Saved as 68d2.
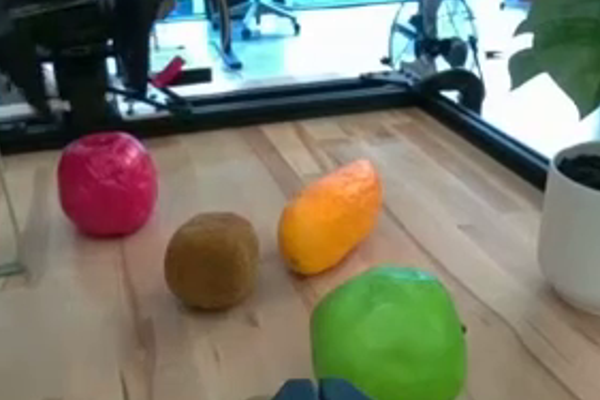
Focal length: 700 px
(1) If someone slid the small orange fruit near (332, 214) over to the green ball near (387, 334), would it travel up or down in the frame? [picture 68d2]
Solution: down
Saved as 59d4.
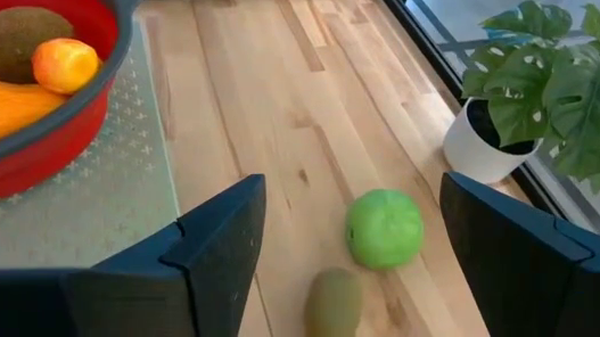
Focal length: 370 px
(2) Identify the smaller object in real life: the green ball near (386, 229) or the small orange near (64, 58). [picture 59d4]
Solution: the small orange
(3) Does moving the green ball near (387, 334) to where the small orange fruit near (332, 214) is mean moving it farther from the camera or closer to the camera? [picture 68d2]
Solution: farther
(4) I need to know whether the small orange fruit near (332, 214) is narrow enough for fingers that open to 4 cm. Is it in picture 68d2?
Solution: no
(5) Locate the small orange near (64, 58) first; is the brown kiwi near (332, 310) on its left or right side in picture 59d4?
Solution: right
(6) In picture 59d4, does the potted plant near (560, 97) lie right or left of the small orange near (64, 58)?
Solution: right
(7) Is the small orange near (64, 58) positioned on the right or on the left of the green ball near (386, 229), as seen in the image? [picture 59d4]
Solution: left
